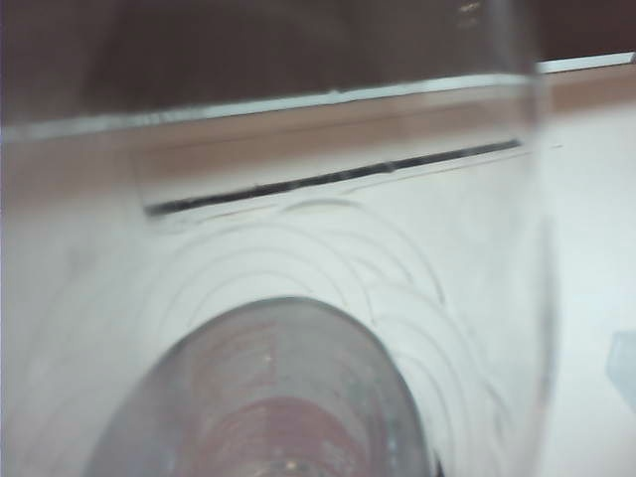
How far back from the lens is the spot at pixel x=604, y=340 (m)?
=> 0.264
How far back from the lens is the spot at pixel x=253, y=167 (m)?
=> 0.387
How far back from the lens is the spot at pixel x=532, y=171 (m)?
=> 0.408
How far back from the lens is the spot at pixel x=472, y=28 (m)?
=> 0.498
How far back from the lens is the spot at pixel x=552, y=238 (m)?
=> 0.335
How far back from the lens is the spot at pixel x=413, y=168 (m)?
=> 0.401
